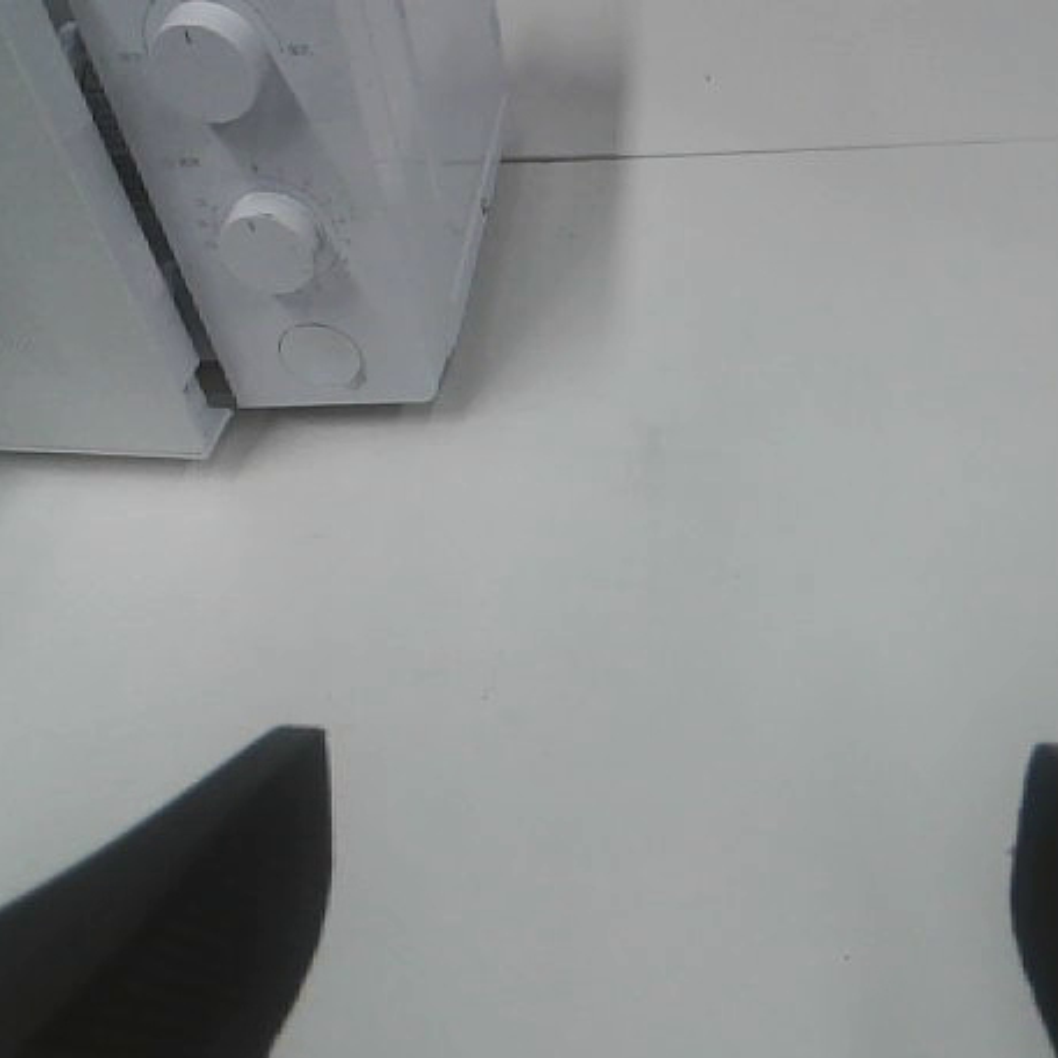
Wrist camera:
| the button @ (321, 353) observed depth (inches) | 20 |
